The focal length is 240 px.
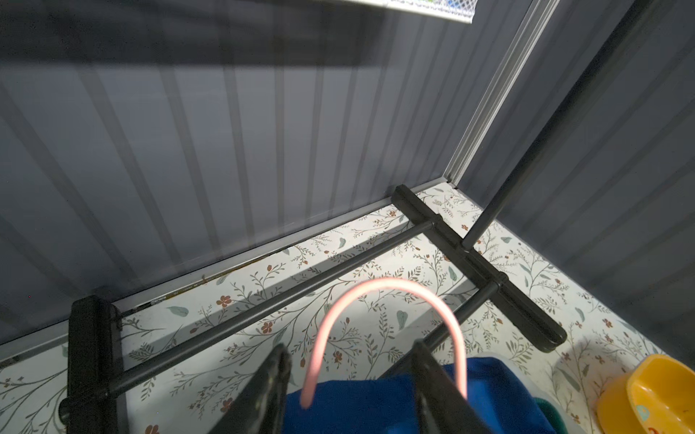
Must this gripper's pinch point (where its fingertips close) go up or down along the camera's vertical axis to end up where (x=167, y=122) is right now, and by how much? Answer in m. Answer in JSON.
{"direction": "up", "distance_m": 0.143}

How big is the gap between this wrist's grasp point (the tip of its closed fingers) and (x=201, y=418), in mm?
287

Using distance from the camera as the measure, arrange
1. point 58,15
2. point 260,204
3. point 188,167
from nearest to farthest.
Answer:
point 58,15 < point 188,167 < point 260,204

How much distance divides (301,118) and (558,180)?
1.888 ft

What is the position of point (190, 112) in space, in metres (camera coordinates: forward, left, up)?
(0.264, 0.170, 0.106)

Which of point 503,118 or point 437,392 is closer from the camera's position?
point 437,392

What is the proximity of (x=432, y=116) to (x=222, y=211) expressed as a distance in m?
0.450

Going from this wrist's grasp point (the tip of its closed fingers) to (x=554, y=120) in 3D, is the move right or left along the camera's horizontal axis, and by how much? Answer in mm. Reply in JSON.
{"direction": "right", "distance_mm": 267}

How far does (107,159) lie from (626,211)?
2.694 feet

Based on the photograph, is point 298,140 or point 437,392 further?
point 298,140

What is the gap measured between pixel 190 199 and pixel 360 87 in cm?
28.7

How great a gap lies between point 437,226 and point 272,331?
36.3 centimetres

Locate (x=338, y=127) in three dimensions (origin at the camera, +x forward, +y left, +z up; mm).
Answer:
(396, 14, 136)

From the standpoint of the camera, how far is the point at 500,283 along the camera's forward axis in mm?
429

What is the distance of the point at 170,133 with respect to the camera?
26.5cm

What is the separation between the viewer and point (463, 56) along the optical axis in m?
0.462

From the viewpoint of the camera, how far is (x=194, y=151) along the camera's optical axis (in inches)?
11.44

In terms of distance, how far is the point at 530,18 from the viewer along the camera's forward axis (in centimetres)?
49.0

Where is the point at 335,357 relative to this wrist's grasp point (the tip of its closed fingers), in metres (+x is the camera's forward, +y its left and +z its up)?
(0.242, 0.016, -0.132)

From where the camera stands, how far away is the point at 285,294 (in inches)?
13.72

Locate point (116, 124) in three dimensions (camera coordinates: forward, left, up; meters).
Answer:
(0.234, 0.223, 0.083)

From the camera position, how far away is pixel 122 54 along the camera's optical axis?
20.9 centimetres

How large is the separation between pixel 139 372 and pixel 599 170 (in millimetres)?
803

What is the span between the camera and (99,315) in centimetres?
29.1

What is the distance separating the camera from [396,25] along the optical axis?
342 mm

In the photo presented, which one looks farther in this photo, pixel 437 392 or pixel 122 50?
pixel 122 50

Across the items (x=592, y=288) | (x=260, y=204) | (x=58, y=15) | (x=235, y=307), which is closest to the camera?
(x=58, y=15)
